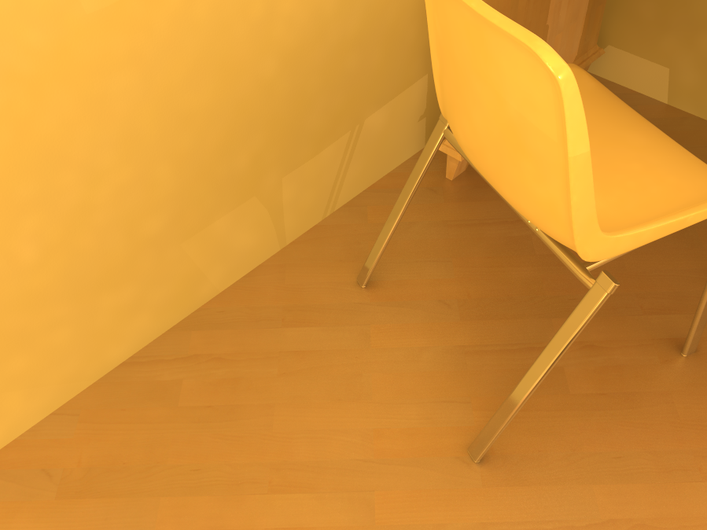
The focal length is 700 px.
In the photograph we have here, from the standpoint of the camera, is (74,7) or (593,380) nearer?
(74,7)

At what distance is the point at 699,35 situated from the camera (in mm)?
1871

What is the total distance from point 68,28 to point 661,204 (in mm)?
977

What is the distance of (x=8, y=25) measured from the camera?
100 cm

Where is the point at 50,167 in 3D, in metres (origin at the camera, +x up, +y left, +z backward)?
(0.16, 0.50, -1.15)

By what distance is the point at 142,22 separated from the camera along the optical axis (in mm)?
1144

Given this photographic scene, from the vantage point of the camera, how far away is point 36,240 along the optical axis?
1204 mm

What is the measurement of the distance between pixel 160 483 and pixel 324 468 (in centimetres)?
31

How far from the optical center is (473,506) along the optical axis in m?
1.25

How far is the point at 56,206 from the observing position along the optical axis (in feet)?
3.93

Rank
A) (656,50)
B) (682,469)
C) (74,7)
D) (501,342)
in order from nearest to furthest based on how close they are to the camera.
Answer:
(74,7), (682,469), (501,342), (656,50)

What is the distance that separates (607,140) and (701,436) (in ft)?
1.94

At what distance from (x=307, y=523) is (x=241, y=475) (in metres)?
0.16

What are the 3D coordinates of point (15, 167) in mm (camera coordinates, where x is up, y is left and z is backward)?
(154, 534, -1109)

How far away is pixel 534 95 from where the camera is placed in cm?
92

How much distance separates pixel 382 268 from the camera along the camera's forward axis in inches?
65.4

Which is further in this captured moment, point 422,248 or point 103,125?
point 422,248

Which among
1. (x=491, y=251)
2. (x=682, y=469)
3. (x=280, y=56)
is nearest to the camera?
(x=682, y=469)

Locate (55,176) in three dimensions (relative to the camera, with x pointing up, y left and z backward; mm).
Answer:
(147, 496, -1169)

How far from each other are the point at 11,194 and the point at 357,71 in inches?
31.4

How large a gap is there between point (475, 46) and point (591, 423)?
77 centimetres

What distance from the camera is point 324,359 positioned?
58.7 inches

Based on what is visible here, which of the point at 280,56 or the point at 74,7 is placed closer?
the point at 74,7
